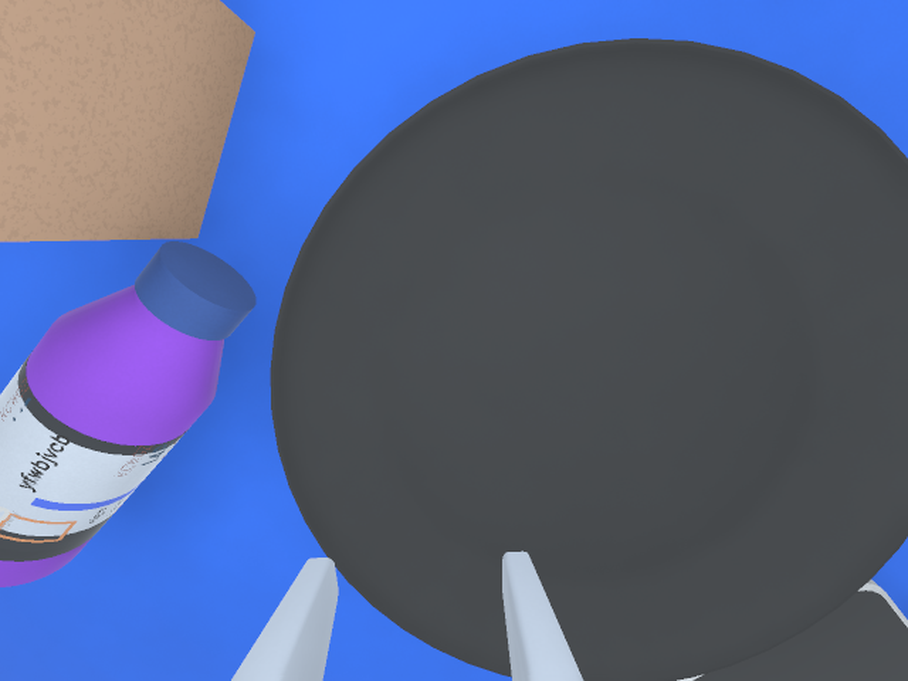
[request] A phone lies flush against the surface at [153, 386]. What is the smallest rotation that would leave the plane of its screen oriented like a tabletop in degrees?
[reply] About 45 deg
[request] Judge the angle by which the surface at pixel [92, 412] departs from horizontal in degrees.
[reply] About 17 deg
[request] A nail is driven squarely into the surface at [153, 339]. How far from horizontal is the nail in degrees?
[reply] About 60 deg
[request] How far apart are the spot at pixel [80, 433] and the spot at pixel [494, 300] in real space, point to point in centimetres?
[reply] About 12.9 centimeters
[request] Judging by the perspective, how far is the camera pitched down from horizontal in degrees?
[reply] About 76 deg
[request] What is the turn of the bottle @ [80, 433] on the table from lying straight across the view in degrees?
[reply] About 46 deg
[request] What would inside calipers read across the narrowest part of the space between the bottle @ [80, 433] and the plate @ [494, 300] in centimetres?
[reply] About 0.8 centimeters
